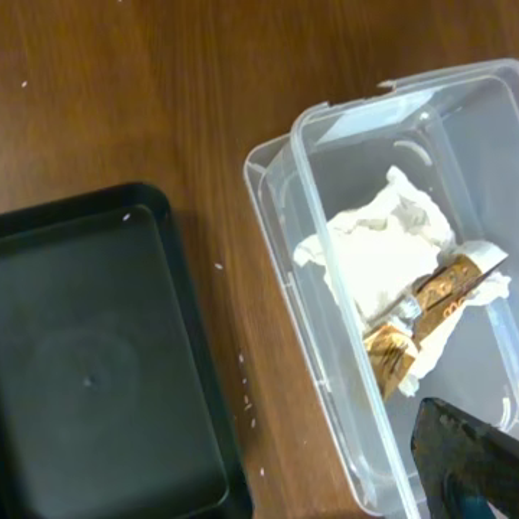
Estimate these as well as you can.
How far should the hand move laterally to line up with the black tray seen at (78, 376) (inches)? left by 3.4
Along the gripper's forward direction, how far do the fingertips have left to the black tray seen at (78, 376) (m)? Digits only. 0.216
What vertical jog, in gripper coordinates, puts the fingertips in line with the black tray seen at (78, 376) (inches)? down by 6.7
